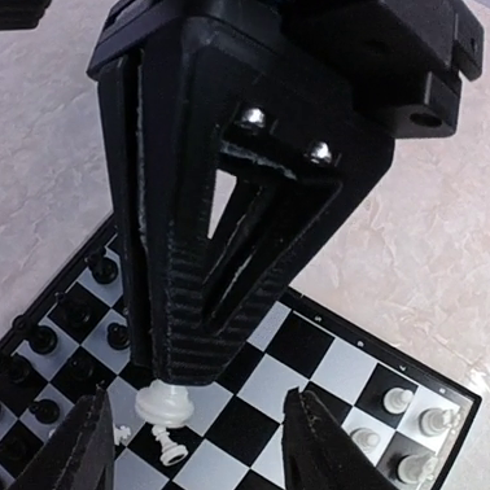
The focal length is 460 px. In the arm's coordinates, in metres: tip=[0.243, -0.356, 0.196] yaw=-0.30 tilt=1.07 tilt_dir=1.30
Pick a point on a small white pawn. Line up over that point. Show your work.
Small white pawn: pixel (173, 453)
Where the gripper would land: (214, 446)
Offset right in the image ≈ -0.022 m
Offset up in the image ≈ -0.004 m
Image right, in the arm's axes = (cos(yaw), sin(yaw)) = (cos(-0.30), sin(-0.30)) = (0.955, -0.296)
Image up, in the arm's axes = (-sin(yaw), cos(yaw)) = (0.296, 0.955)
Move = offset right × image right + offset up × image up = -0.022 × (0.955, -0.296) + (-0.004) × (0.296, 0.955) = (-0.022, 0.003) m
New position = tip + move = (0.243, -0.356) + (-0.022, 0.003) = (0.221, -0.353) m
Distance to move = √((-0.022)² + 0.003²) = 0.022 m
Lined up already (within 0.02 m)? 0.022 ≥ 0.02, so no
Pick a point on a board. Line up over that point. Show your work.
Board: pixel (306, 348)
Where the gripper would land: (214, 446)
Offset right in the image ≈ 0.058 m
Offset up in the image ≈ 0.057 m
Image right, in the arm's axes = (cos(yaw), sin(yaw)) = (cos(-0.30), sin(-0.30)) = (0.955, -0.296)
Image up, in the arm's axes = (-sin(yaw), cos(yaw)) = (0.296, 0.955)
Move = offset right × image right + offset up × image up = 0.058 × (0.955, -0.296) + 0.057 × (0.296, 0.955) = (0.072, 0.037) m
New position = tip + move = (0.243, -0.356) + (0.072, 0.037) = (0.315, -0.319) m
Distance to move = √(0.072² + 0.037²) = 0.081 m
Lined up already (within 0.02 m)? 0.081 ≥ 0.02, so no
